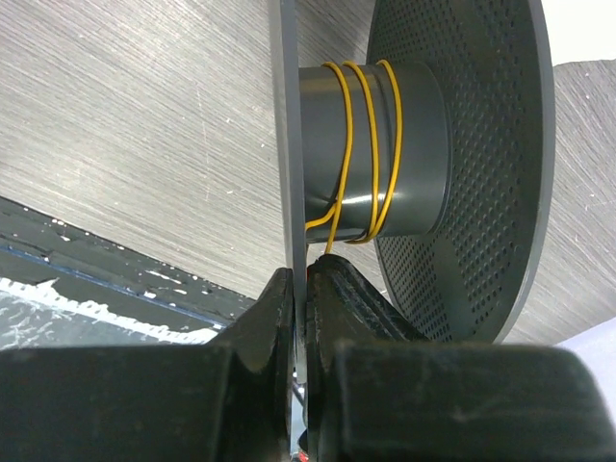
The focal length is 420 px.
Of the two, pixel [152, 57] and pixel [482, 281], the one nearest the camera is pixel [482, 281].
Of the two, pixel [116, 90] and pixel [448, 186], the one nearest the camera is pixel [448, 186].
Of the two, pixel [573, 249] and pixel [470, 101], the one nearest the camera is pixel [470, 101].
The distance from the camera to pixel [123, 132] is 31.5 centimetres.
